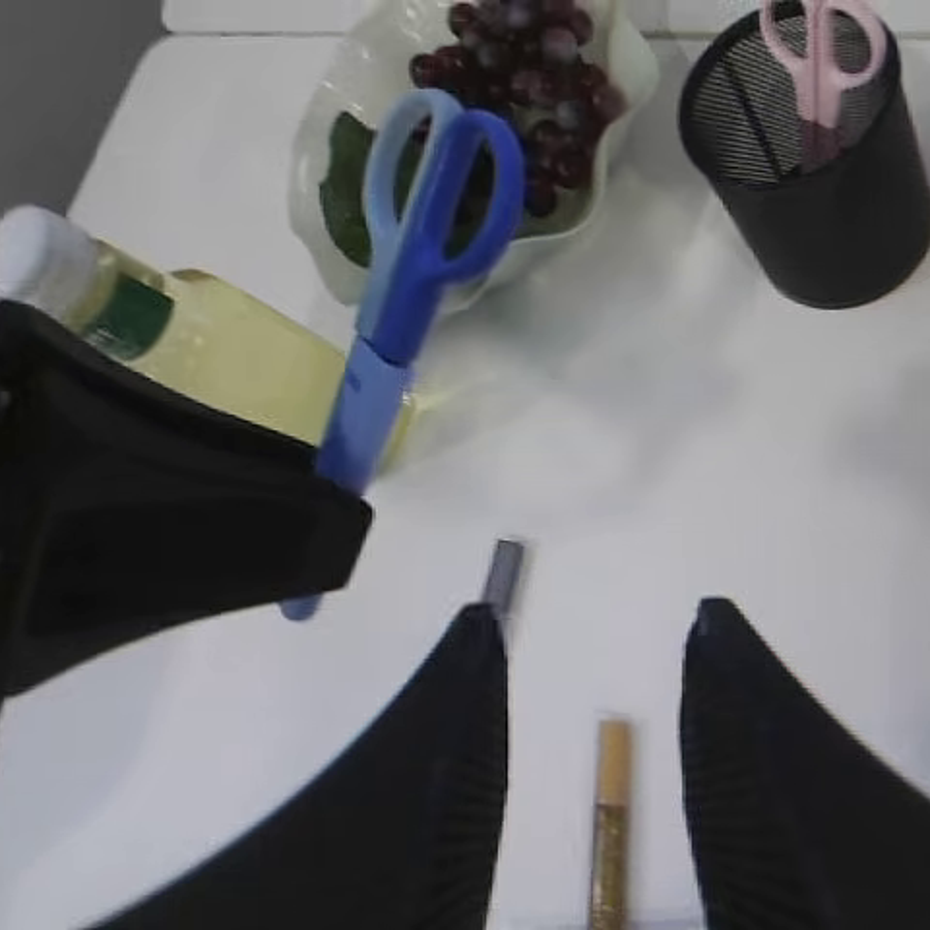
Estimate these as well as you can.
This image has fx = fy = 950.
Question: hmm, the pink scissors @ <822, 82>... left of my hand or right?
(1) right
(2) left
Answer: (1) right

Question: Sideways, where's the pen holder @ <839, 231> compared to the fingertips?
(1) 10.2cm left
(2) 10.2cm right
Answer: (2) 10.2cm right

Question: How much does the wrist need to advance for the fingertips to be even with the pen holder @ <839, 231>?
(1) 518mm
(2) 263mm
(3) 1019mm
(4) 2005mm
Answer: (2) 263mm

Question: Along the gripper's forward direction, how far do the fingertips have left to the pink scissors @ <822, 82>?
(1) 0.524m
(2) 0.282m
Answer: (2) 0.282m

